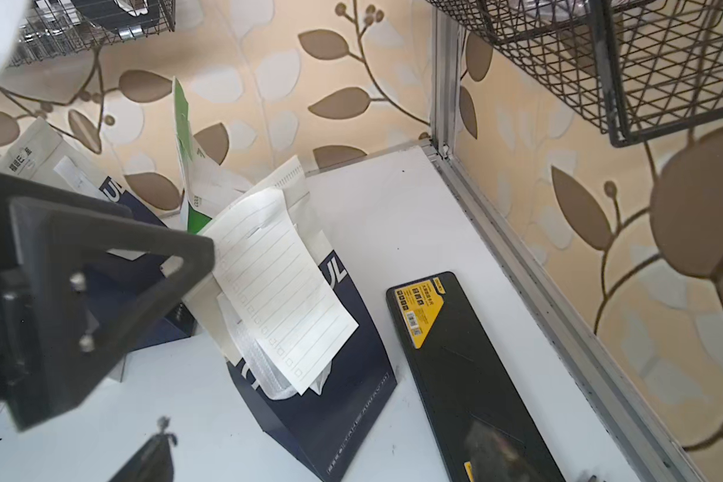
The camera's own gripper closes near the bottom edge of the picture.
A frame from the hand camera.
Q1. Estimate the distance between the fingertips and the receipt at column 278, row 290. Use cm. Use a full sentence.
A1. Measured at the fingertips, my distance to the receipt at column 278, row 290 is 18.6 cm.

